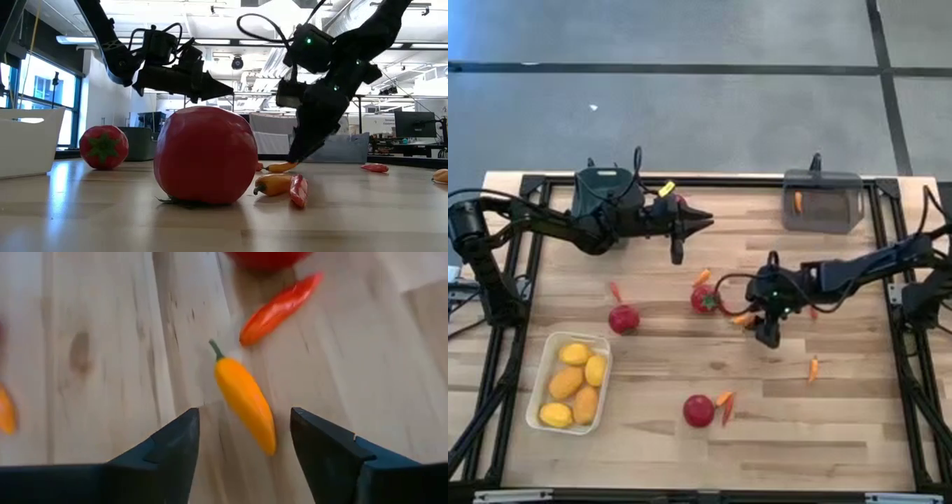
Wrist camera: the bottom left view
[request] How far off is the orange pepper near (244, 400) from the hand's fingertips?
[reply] 0.9 cm
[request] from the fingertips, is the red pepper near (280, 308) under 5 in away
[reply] Yes
